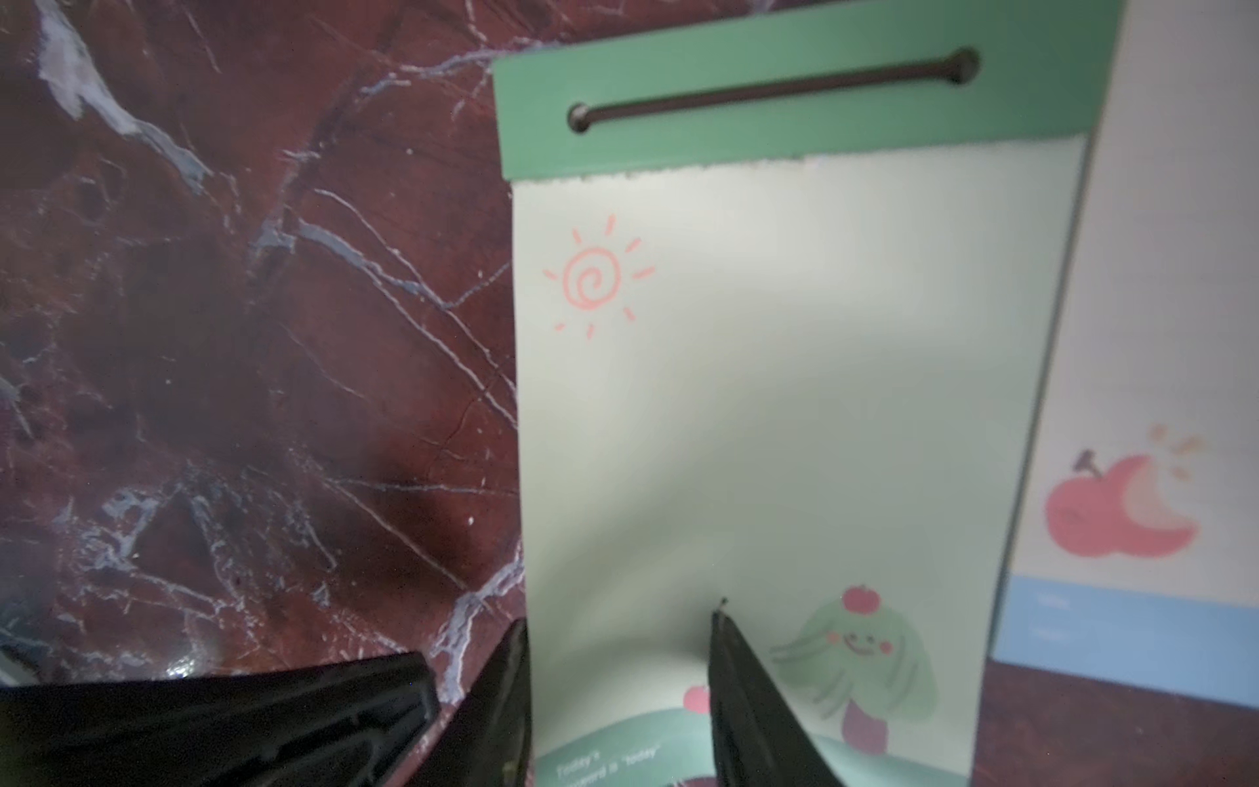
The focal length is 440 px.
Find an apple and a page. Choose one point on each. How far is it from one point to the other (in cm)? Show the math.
Apple: pixel (1108, 515), depth ≈ 7.4 cm
Page: pixel (784, 326), depth ≈ 8.1 cm
Gap in the image plane ≈ 6.0 cm
Depth gap = 8.1 - 7.4 = 0.7 cm
Total distance = sqrt(gap in the image plane^2 + depth gap^2) = sqrt(6.0^2 + 0.7^2) = 6.0 cm
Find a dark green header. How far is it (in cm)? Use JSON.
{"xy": [1033, 94], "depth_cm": 6.5}
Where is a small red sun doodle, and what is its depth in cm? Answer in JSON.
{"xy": [592, 277], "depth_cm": 8.9}
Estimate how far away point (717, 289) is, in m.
0.083
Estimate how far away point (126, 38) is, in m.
0.119
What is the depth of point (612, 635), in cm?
10.1
